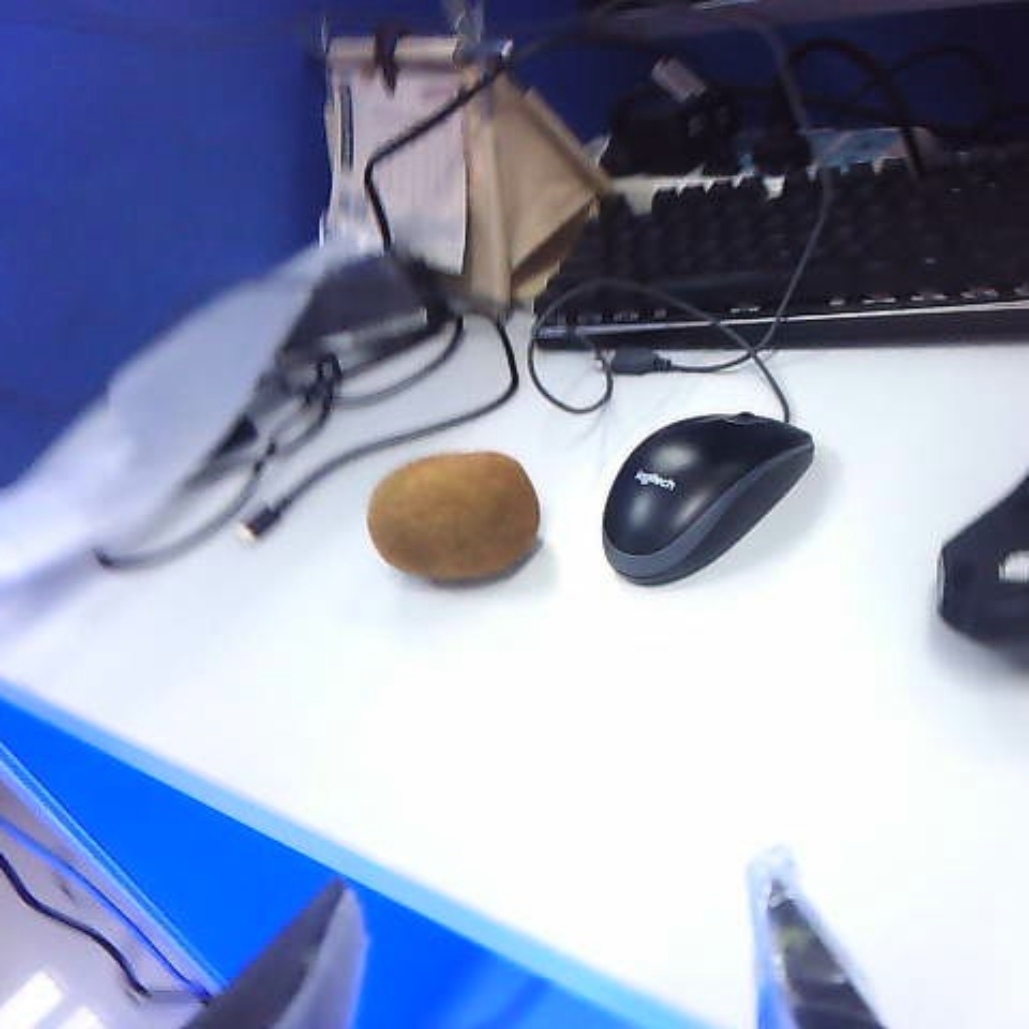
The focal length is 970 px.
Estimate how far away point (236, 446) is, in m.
0.563
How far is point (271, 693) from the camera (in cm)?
39.4
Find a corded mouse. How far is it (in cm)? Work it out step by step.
Position in the image: (699, 483)
Endpoints: (649, 438), (743, 532)
Size in the image = sqrt((743 - 649)**2 + (532 - 438)**2) = 133 px
Real size ~ 5.6 cm
Distance = focal length * real size / size in the image = 970 * 5.6 / 133 = 40.8 cm
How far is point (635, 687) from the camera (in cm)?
35.4
